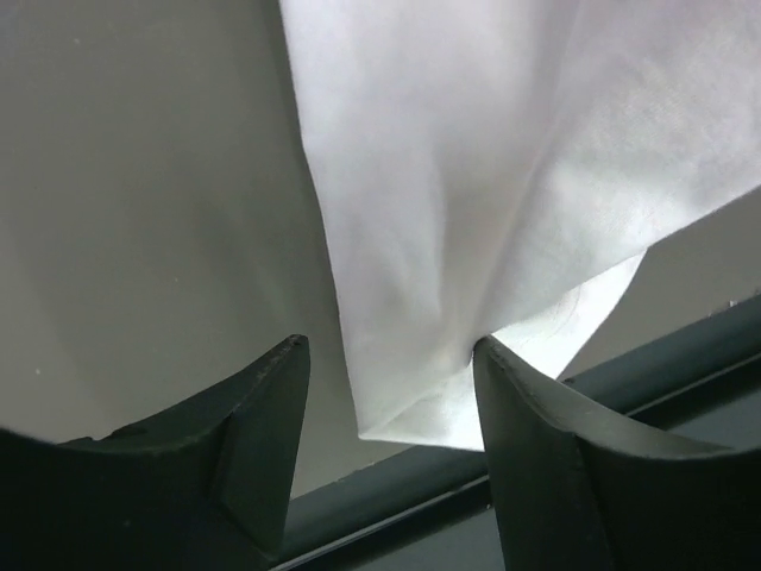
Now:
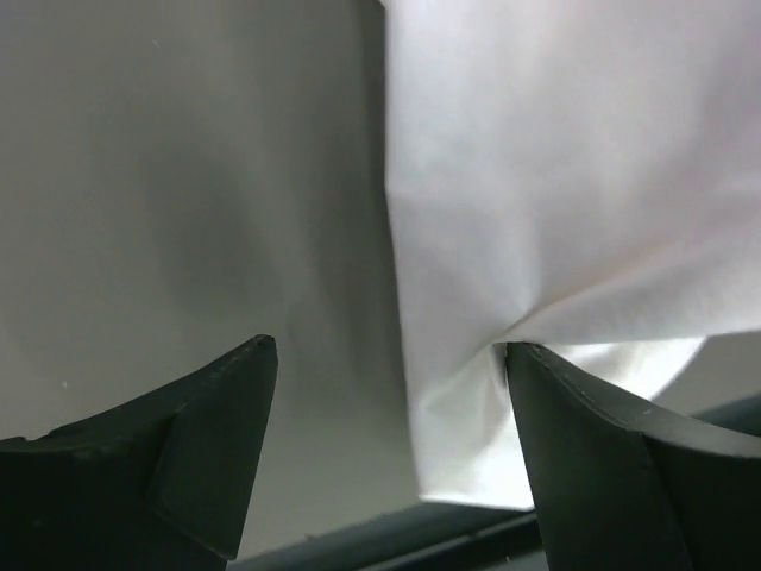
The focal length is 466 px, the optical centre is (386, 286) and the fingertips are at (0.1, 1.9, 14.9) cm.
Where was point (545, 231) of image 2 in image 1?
[442, 162]
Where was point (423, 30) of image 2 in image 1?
out of view
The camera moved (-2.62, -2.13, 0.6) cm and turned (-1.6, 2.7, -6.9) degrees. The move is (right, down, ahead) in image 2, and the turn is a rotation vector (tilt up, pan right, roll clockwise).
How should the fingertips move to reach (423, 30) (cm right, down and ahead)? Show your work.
Match in image 1: out of view, so can't triangulate
Depth by eye ≈ 13.2 cm
Right of the camera = (x - centre x) × depth / focal length = (423 - 386) × 13.2 / 466 = 1.0 cm
Down from the camera = (y - centre y) × depth / focal length = (30 - 286) × 13.2 / 466 = -7.3 cm
From the fingertips = (right, down, depth) - fingertips = (1.0, -7.3, 13.2) - (0.1, 1.9, 14.9) = (0.9, -9.2, -1.7) cm
Would the fingertips close on that exact spot? no
